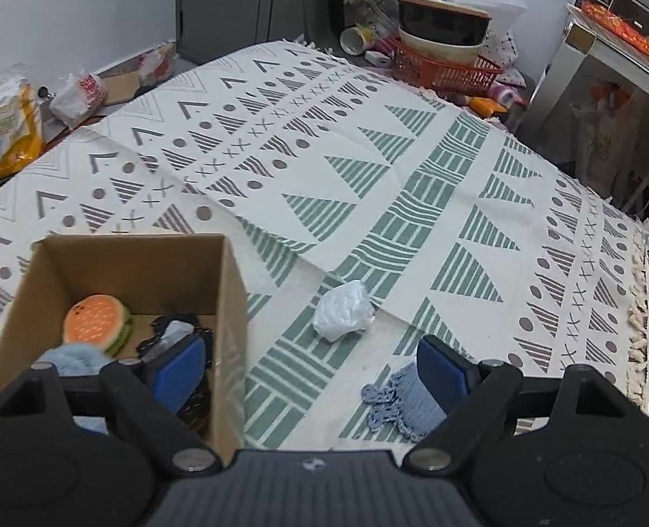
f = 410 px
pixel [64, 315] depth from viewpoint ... 28cm
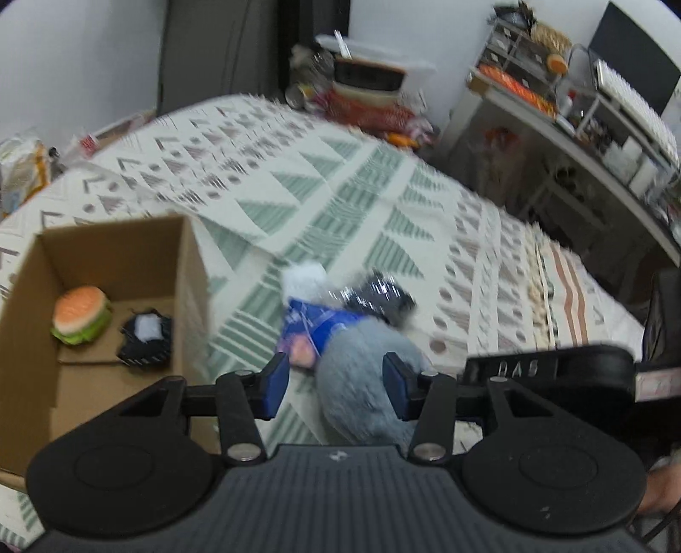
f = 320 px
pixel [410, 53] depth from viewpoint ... 80cm
